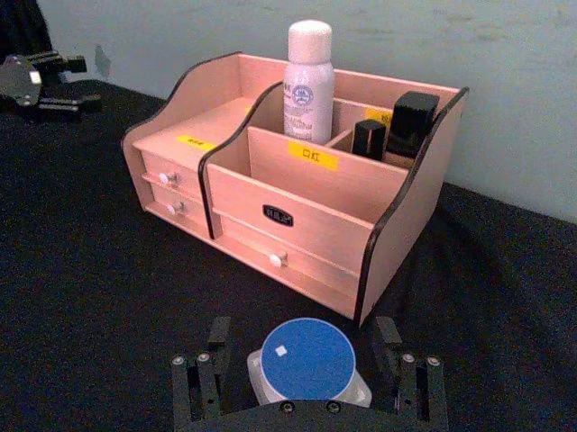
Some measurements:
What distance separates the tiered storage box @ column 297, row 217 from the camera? 27.4 cm
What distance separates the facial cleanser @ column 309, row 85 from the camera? 29.1 cm
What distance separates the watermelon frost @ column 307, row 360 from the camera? 19.9 cm
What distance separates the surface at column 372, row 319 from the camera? 28.4 cm
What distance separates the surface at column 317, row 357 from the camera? 20.0 cm
